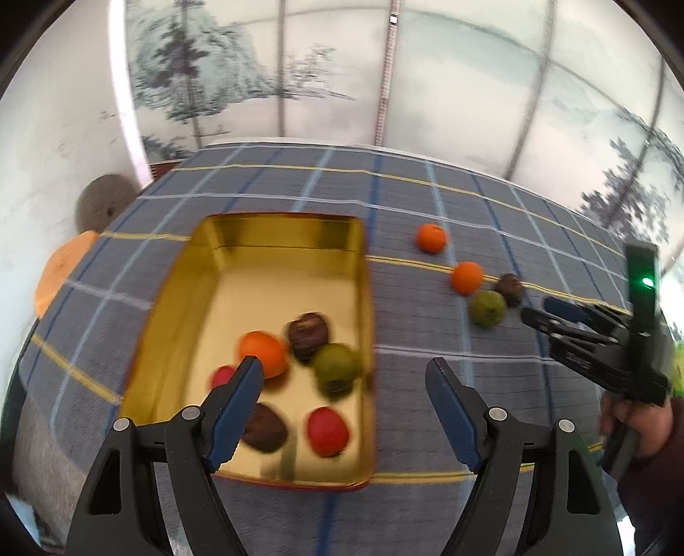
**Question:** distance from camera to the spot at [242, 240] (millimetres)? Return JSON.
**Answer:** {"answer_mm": 278}

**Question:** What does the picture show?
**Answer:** A gripper with two blue-padded fingers reaches over a plaid-covered table holding an open container of round, fruit-like objects, with more of them beside it and a hand holding another gripper-like device at the right.

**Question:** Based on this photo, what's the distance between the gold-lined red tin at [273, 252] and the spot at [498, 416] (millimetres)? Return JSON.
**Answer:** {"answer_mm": 264}

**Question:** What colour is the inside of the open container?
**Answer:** It is a yellowish gold.

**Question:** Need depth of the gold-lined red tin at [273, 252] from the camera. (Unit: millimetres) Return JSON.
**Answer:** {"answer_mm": 283}

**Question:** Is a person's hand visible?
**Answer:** Yes, at the right edge.

